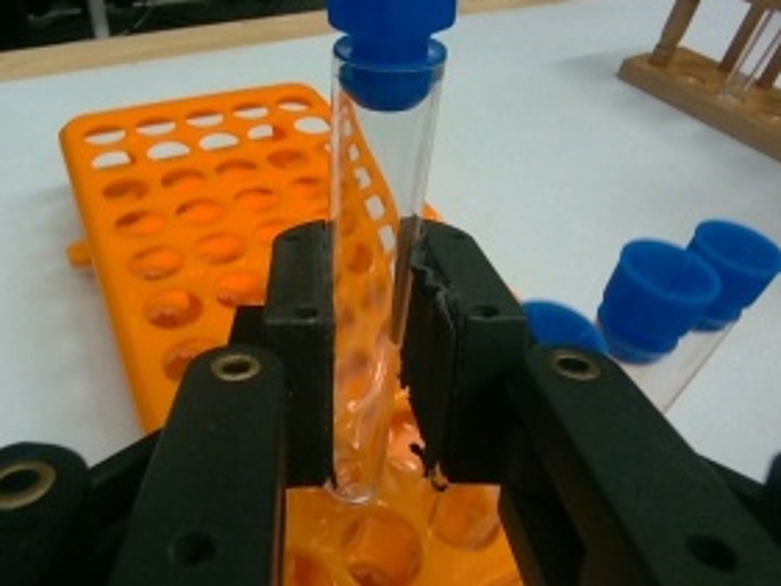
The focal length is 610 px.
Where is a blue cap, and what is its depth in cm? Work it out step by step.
Location: (746, 259)
Edge pixels: (734, 223), (743, 309)
Span in the image = √((743 - 734)² + (309 - 223)²) = 86 px
Actual span ≈ 1.7 cm
Depth = focal length · actual span / span in the image = 610 · 1.7 / 86 = 12.1 cm
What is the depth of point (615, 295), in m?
0.11
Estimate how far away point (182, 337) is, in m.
0.18
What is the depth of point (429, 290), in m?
0.08
